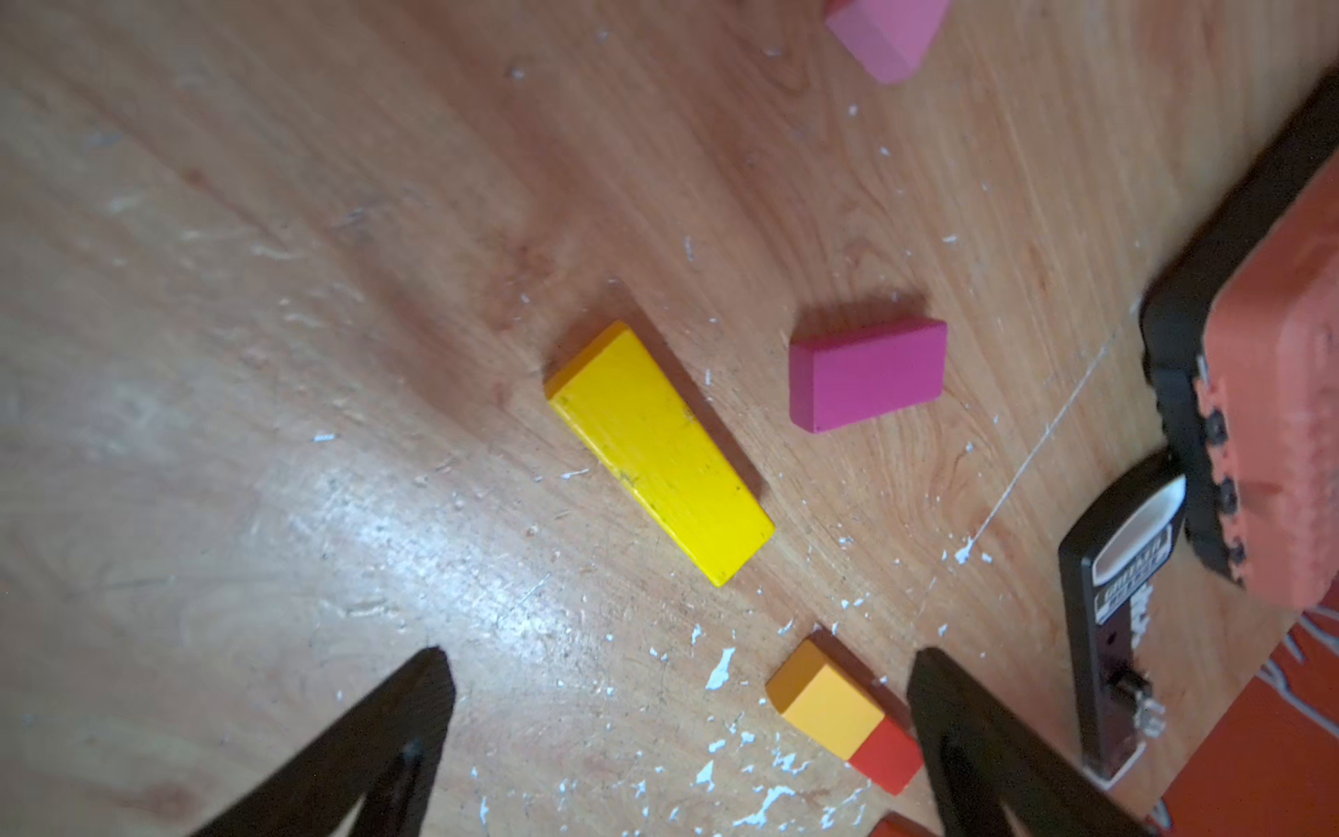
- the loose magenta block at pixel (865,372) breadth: 31 mm
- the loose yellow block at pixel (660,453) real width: 30 mm
